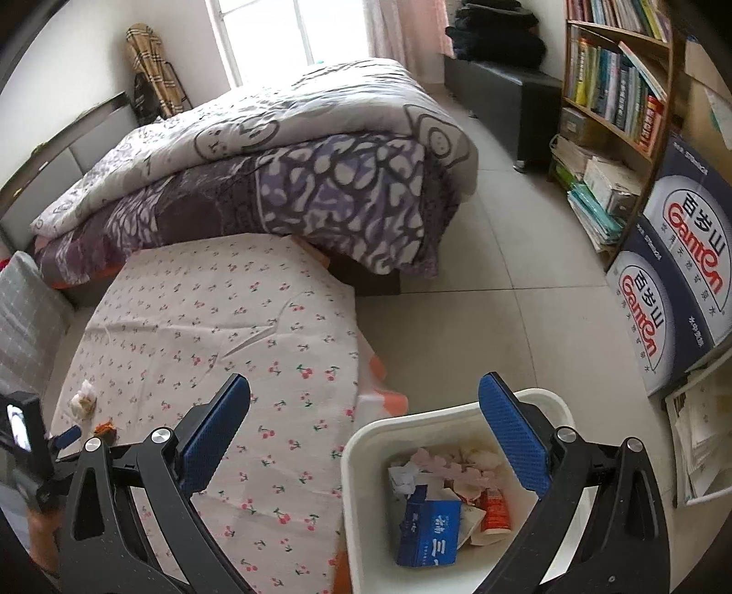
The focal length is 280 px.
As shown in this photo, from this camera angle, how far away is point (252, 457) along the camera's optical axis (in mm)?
227

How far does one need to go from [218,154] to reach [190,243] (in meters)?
0.186

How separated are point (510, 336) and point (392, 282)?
28.4 cm

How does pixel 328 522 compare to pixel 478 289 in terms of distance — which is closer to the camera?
pixel 328 522

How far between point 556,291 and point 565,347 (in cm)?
15.5

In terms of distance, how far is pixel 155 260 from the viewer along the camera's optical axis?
0.443 meters

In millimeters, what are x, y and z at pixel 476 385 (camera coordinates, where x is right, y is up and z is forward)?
(211, -165, 496)

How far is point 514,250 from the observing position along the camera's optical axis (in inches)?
26.81

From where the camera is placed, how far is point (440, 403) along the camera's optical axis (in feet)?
1.601

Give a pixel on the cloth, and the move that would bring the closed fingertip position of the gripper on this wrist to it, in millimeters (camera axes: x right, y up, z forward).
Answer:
[206, 320], offset (-215, 9, 205)

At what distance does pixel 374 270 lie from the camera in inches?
16.93

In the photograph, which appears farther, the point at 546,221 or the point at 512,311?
the point at 546,221

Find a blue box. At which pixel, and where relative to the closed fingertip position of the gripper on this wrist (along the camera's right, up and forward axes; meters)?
(428, 532), offset (0.083, -0.277, 0.146)

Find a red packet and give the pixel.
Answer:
(497, 509)

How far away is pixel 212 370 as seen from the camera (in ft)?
0.958

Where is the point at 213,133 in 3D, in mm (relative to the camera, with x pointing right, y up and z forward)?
(-307, 334, 435)

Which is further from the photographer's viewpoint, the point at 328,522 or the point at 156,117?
the point at 156,117

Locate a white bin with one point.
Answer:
(361, 456)

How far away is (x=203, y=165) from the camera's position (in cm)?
46.4

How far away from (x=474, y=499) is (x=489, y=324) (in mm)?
364

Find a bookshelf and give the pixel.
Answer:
[616, 92]

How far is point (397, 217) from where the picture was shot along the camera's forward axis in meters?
0.400
